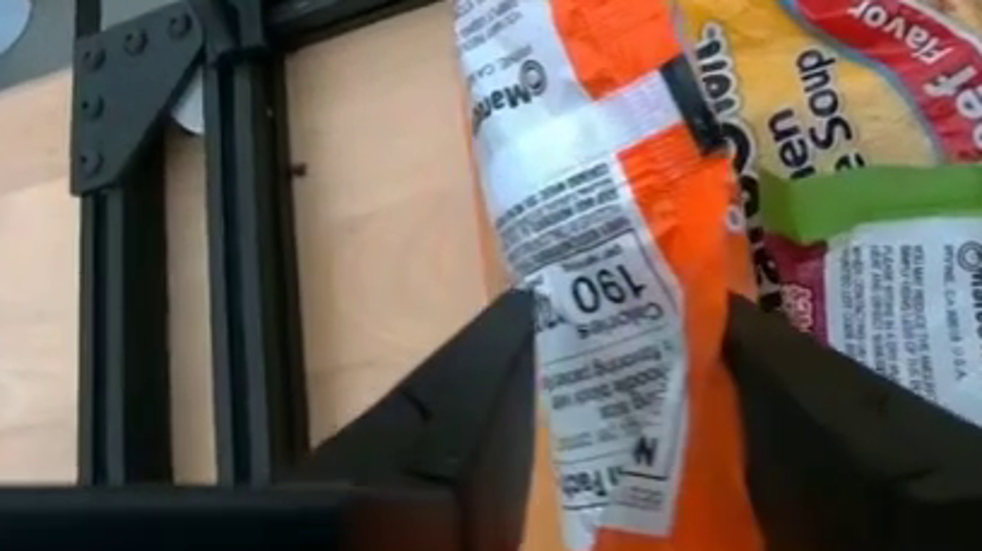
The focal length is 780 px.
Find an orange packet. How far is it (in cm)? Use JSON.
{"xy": [566, 119], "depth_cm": 10.1}
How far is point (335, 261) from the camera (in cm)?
25.7
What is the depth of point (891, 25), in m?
0.153
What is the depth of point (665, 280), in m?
0.094
